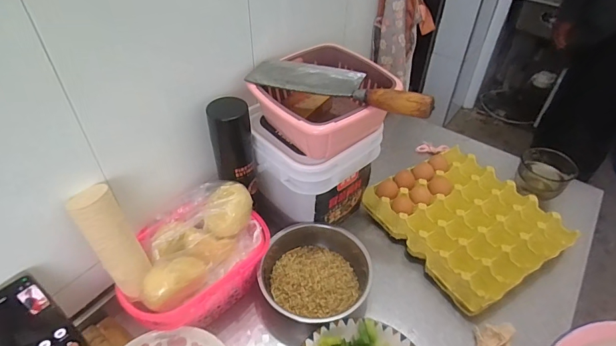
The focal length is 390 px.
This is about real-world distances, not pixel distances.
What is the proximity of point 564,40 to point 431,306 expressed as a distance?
1224mm

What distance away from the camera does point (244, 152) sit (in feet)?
2.066

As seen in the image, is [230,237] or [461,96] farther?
[461,96]

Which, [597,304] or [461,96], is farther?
[461,96]

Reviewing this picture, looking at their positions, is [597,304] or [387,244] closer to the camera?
[387,244]

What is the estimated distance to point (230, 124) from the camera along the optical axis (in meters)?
0.588

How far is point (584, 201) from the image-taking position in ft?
2.769

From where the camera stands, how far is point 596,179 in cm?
207.1

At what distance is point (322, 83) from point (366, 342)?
0.396 m

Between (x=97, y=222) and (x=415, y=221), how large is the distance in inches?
20.46

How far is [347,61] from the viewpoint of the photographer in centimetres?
69.1

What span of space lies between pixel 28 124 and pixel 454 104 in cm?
238.2

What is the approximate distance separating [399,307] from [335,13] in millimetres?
605

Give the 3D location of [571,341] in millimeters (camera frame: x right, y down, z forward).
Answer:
(268, 172, 394)

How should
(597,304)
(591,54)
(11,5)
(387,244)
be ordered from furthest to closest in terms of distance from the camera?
(597,304) → (591,54) → (387,244) → (11,5)

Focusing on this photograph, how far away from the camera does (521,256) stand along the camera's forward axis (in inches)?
27.12

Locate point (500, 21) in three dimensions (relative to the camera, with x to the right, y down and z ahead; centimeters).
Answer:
(105.6, -83.6, 212.7)

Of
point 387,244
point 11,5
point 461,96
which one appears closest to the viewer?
point 11,5

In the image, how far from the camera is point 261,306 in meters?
0.645

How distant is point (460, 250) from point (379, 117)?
27.6 cm

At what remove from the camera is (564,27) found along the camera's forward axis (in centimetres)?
134.5

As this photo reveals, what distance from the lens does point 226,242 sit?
0.594 meters

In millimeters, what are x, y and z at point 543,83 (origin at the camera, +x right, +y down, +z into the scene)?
(1367, -522, 2246)
